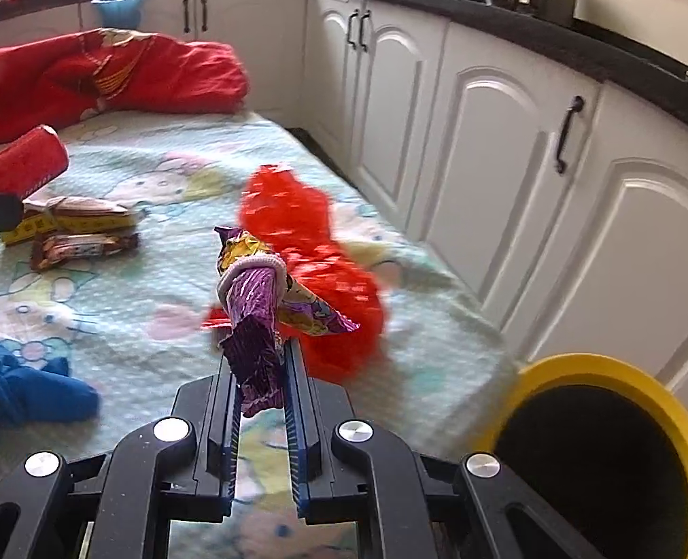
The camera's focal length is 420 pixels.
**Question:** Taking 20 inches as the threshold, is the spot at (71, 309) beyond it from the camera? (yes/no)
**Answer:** No.

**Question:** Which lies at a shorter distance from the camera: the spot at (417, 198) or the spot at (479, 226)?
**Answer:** The spot at (479, 226) is closer to the camera.

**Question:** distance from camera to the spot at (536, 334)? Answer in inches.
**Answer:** 27.7 inches from the camera.

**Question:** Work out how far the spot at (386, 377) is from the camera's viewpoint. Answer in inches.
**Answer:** That's 8.9 inches.

